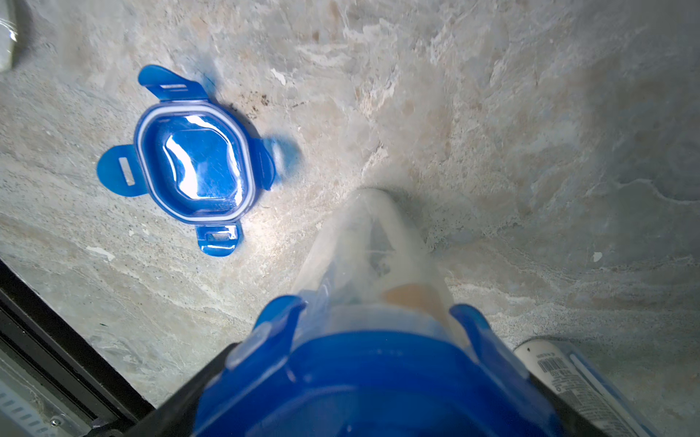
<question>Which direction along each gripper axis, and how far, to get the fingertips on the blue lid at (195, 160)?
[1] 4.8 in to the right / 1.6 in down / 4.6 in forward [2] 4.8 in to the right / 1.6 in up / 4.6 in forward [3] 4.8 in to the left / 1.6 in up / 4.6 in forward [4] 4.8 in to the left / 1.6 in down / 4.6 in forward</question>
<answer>[3]</answer>
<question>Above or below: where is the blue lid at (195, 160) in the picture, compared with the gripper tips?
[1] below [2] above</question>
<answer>[2]</answer>
